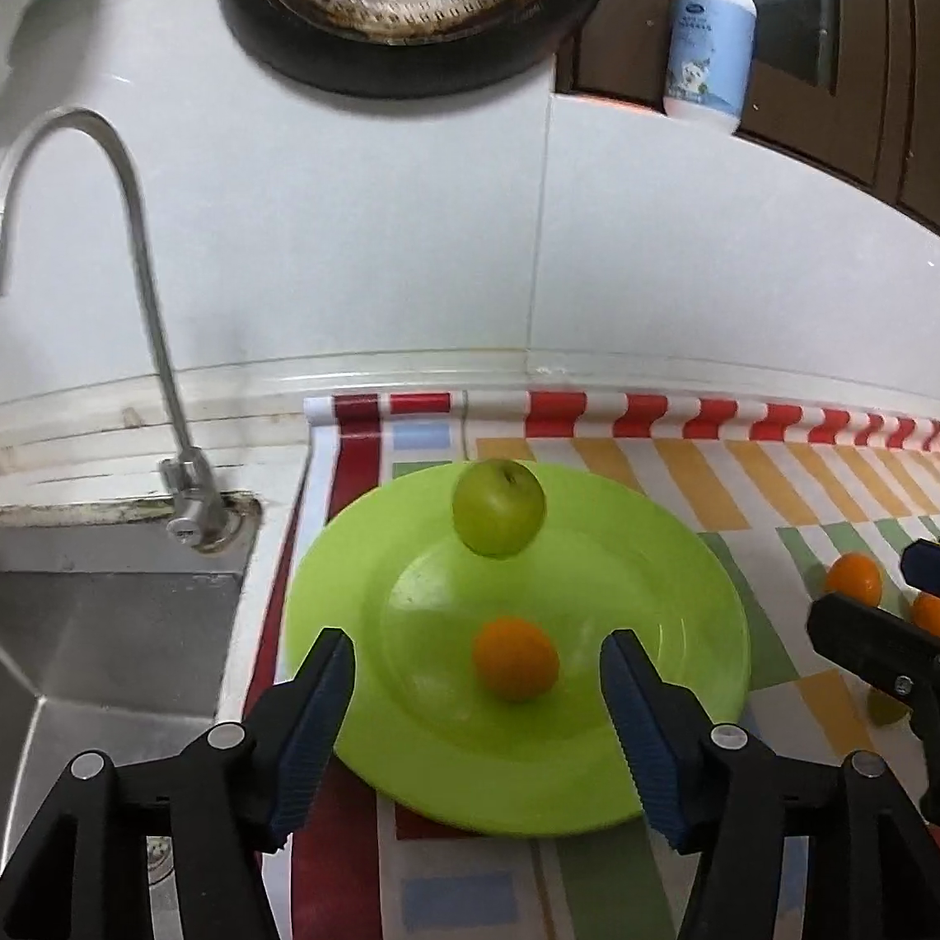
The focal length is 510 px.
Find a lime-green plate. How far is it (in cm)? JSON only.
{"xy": [689, 600], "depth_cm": 24.1}
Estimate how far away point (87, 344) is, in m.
0.289
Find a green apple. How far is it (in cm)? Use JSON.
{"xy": [499, 507], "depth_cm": 25.5}
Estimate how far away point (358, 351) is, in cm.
33.8
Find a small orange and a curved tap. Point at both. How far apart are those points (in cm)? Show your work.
Small orange: pixel (514, 658), depth: about 18.4 cm
Curved tap: pixel (153, 346), depth: about 21.5 cm
Gap across the image: about 23.0 cm
Depth gap = 21.5 - 18.4 = 3.1 cm
Straight-line distance = sqrt(gap across the image^2 + depth gap^2) = sqrt(23.0^2 + 3.1^2) = 23.2 cm
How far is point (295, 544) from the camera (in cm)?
28.2
